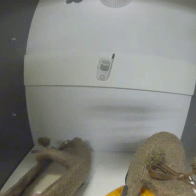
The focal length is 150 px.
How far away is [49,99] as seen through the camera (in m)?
0.312

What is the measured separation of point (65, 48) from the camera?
0.938 ft

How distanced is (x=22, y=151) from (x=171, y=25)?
0.420m

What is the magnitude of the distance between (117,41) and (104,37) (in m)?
0.026

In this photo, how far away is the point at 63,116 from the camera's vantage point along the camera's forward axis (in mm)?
317

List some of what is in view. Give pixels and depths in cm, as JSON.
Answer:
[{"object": "white shelf", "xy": [111, 75], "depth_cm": 28.5}, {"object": "open shoe cabinet", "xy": [111, 105], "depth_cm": 29.8}, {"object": "white cabinet floor", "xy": [104, 177], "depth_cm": 23.6}]

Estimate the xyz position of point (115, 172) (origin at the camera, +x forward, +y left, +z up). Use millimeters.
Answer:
(249, -26, -154)

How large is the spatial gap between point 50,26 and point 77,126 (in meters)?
0.251

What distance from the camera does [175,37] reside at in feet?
0.831

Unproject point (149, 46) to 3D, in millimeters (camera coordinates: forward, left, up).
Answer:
(265, -88, 115)

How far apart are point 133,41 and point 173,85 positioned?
123 mm

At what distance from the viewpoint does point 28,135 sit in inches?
12.73

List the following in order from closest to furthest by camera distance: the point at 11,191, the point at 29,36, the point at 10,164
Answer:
the point at 11,191
the point at 10,164
the point at 29,36

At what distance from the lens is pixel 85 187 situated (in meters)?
0.212

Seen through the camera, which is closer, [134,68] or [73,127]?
[134,68]

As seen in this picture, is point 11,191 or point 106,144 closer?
point 11,191

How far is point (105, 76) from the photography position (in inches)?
11.30

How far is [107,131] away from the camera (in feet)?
1.026
